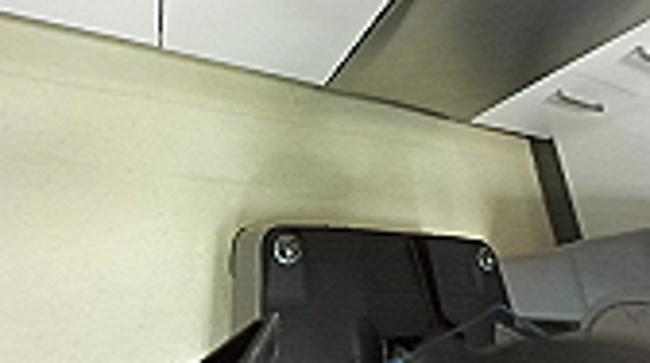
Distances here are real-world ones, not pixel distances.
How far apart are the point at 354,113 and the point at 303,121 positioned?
0.205 metres

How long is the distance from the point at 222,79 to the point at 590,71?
3.636 ft

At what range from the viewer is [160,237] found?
2.816 ft

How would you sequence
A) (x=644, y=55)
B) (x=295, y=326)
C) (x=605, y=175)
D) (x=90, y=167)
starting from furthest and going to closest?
1. (x=605, y=175)
2. (x=644, y=55)
3. (x=90, y=167)
4. (x=295, y=326)

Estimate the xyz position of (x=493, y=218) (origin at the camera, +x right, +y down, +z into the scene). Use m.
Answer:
(0.667, 0.144, 1.388)

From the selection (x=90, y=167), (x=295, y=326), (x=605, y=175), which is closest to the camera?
(x=295, y=326)

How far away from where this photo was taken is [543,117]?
4.416 feet

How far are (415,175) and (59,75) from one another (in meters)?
1.089

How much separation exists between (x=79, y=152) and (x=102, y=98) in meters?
0.151

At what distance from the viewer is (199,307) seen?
2.781 ft

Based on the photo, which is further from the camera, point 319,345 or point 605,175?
point 605,175

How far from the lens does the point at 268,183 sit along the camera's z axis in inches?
39.81

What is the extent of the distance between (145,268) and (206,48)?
57.7 centimetres

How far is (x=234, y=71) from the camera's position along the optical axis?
1071 mm

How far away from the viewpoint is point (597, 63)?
103.2 cm

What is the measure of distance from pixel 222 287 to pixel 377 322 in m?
0.395

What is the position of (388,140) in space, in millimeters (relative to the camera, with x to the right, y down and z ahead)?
(232, -148, 1269)

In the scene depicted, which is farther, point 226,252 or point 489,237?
point 489,237

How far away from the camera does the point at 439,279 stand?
81.0cm

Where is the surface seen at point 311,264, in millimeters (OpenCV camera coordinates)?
(-26, 164, 693)

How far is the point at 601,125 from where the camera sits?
4.383ft

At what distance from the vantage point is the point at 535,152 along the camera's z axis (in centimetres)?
158.1

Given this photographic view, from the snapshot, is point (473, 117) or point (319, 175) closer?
point (319, 175)
